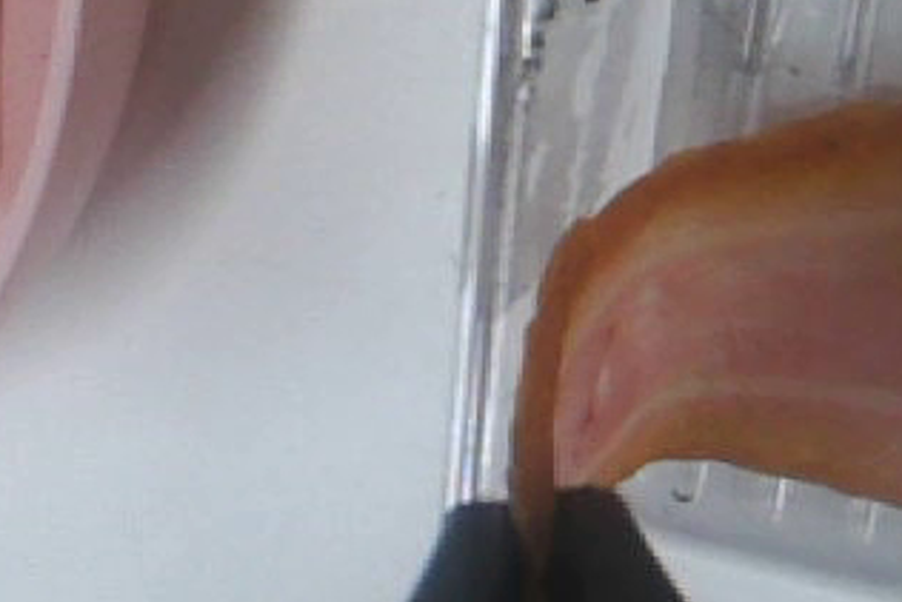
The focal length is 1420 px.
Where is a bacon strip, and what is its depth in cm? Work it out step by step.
Position in the image: (840, 298)
Edges: (806, 122), (817, 481)
Apparent size = √((817 − 806)² + (481 − 122)²) = 359 px
Real size ≈ 4.1 cm
Depth = focal length × real size ÷ apparent size = 1420 × 4.1 ÷ 359 = 16.2 cm
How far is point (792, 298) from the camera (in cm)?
15.8
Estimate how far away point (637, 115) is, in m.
0.171
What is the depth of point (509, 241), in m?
0.182
